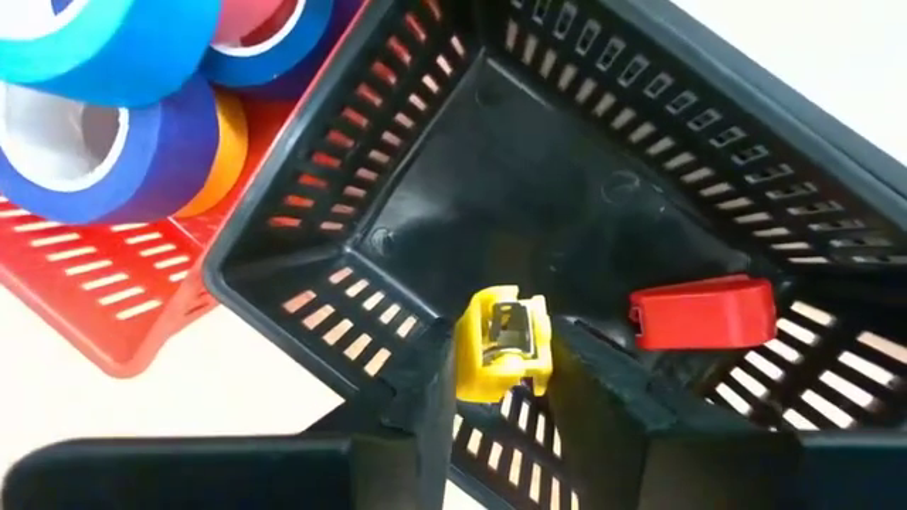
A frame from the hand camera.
Work out how far the yellow stapler @ (502, 340) is from the camera's viewpoint. Answer in a sentence.
Answer:
Relative to the camera, the yellow stapler @ (502, 340) sits at a depth of 97 mm.
Tell me the width of the red stapler @ (703, 315) in the real world. Tell me briefly.
Answer:
The breadth of the red stapler @ (703, 315) is about 21 mm.
Give the depth of the red stapler @ (703, 315) relative to the camera. Answer in a sentence.
Answer:
The red stapler @ (703, 315) lies at roughly 133 mm from the camera.
depth from camera for the tape rolls
Answer in a sentence.
Answer:
Judging by eye, the tape rolls are 107 mm from the camera.
